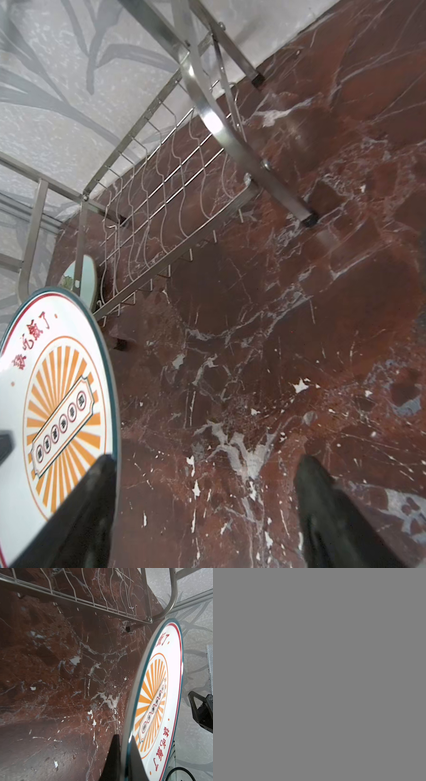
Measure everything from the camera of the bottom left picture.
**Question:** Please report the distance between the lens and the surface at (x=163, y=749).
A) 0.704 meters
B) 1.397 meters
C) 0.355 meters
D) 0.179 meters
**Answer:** D) 0.179 meters

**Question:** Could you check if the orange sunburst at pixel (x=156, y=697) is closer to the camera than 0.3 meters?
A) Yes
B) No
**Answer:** A) Yes

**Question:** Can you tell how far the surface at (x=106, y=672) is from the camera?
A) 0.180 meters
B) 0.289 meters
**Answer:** B) 0.289 meters

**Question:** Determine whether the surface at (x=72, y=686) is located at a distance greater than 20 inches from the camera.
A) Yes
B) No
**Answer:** B) No

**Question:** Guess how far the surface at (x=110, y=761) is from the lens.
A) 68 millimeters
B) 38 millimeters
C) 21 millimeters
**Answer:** A) 68 millimeters

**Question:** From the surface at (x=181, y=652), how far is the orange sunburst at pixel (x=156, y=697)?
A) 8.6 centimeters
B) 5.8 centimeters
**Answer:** A) 8.6 centimeters

